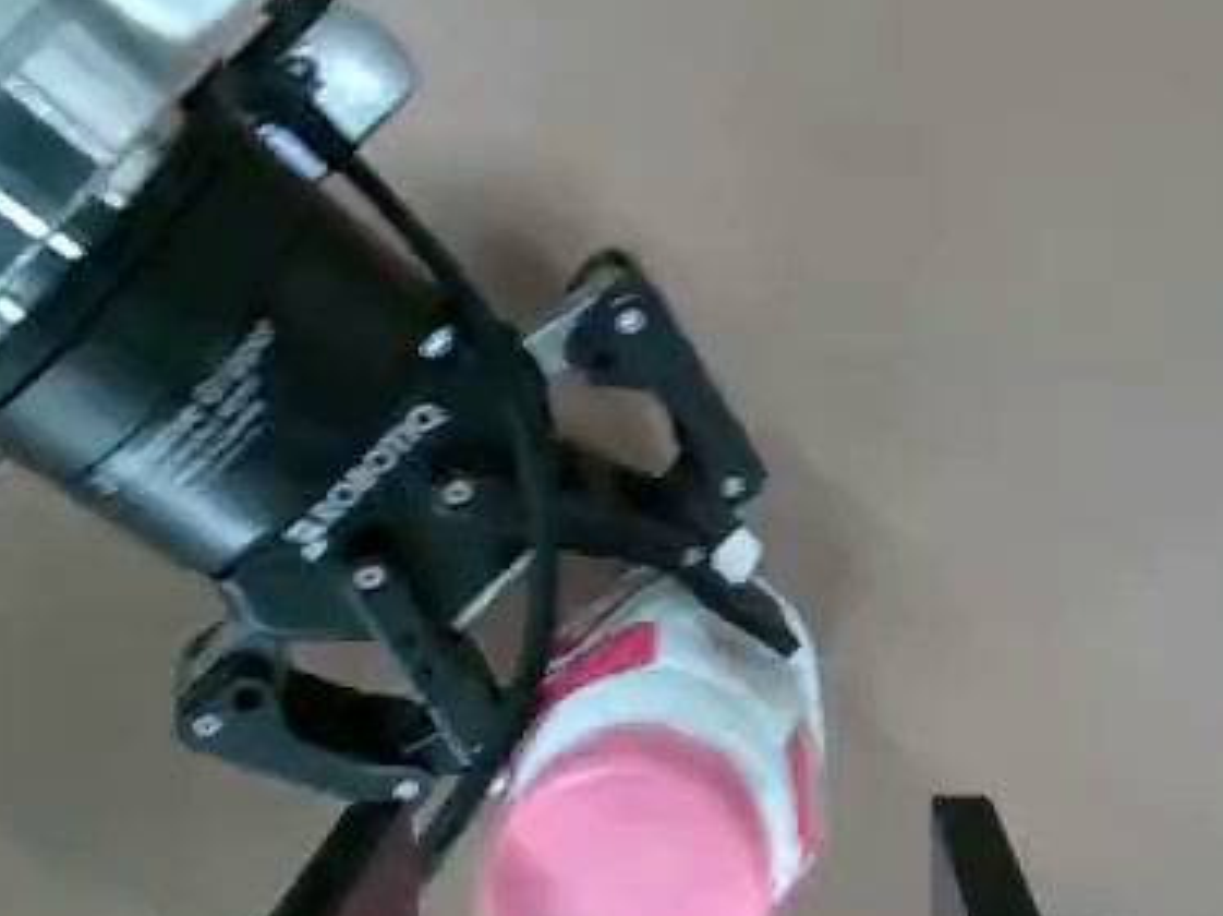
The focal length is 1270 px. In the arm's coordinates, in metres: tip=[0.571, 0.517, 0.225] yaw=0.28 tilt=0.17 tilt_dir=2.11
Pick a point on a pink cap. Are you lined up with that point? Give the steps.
Pink cap: at (632, 884)
Going straight down, the gripper lands at: (681, 835)
Error right in the picture: about -0.005 m
Error up in the picture: about -0.004 m
Picture right, in the arm's axes = (cos(yaw), sin(yaw)) = (cos(0.28), sin(0.28)) = (0.961, 0.276)
Picture up, in the arm's axes = (-sin(yaw), cos(yaw)) = (-0.276, 0.961)
Move = error right * picture right + error up * picture up = -0.005 * (0.961, 0.276) + (-0.004) * (-0.276, 0.961) = (-0.004, -0.005) m
New position = tip + move = (0.571, 0.517) + (-0.004, -0.005) = (0.567, 0.512) m
Length of the move = sqrt((-0.004)^2 + (-0.005)^2) = 0.006 m
Lined up (within 0.02 m)? 0.006 < 0.02, so yes
